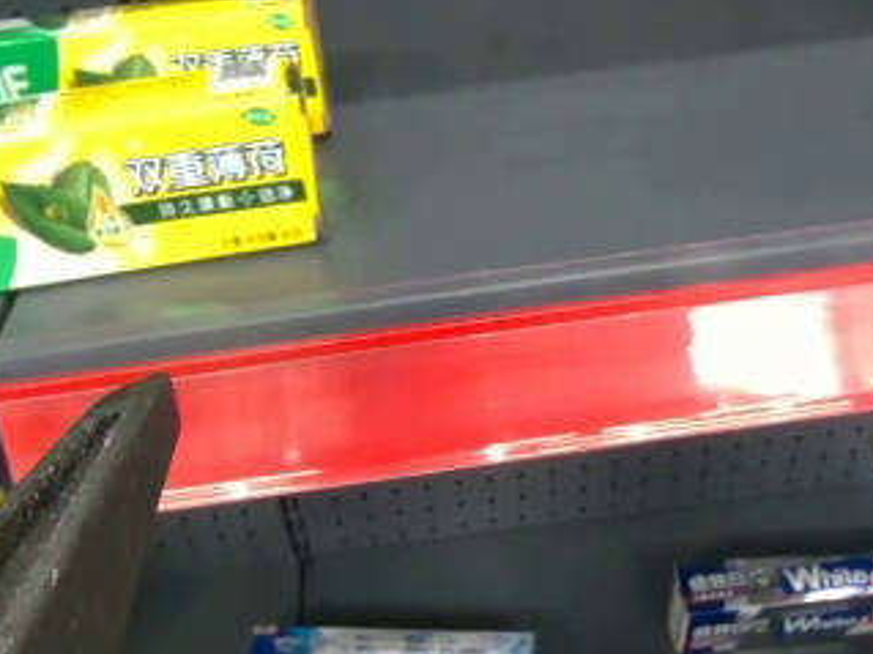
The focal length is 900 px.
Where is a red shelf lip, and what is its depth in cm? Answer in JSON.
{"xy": [379, 406], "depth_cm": 24.8}
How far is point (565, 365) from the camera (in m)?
0.25
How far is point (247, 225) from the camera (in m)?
0.27
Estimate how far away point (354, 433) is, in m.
0.25
